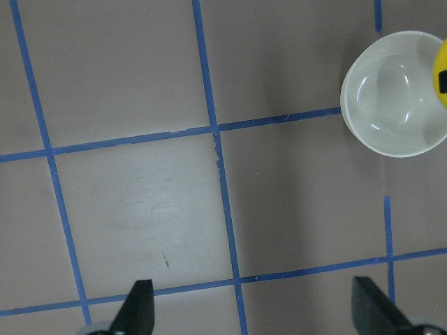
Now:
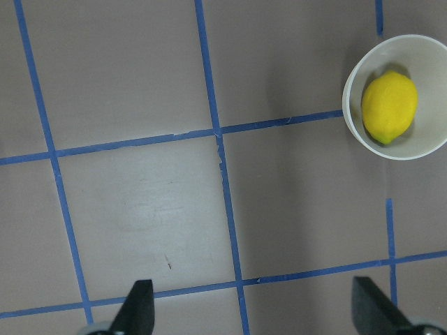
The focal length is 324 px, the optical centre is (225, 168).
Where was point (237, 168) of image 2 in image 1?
[235, 166]
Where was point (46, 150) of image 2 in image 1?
[42, 148]
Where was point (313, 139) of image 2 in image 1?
[311, 136]
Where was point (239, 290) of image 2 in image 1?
[237, 288]
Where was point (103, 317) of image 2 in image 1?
[101, 316]
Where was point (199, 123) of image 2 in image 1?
[196, 120]
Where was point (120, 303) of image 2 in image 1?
[119, 302]
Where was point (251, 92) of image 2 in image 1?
[248, 89]
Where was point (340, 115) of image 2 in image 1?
[338, 112]
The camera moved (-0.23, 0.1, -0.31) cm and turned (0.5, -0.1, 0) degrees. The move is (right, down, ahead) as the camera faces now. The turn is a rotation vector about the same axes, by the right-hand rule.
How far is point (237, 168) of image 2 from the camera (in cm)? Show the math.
Match in image 1: (235, 166)
Lens distortion: small
Corrected for the turn = (235, 166) rotated by (-0.5, 0.1, 0) degrees = (236, 169)
Parallax in x = 236 - 237 = -1 px, too small to triangulate
Depth by eye ≈ 47.5 cm
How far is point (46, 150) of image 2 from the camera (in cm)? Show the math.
Match in image 1: (42, 148)
Lens distortion: small
Corrected for the turn = (42, 148) rotated by (-0.5, 0.1, 0) degrees = (43, 151)
Parallax in x = 43 - 46 = -3 px, too small to triangulate
Depth by eye ≈ 46.4 cm
